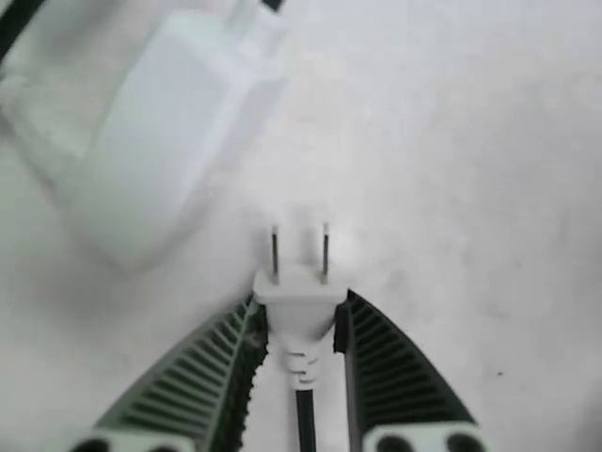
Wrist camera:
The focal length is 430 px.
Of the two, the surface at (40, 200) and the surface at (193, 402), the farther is the surface at (40, 200).
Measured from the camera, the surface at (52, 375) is 12.8 centimeters away.
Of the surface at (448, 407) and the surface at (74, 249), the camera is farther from the surface at (74, 249).
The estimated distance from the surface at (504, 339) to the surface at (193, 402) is 9.6 centimeters.
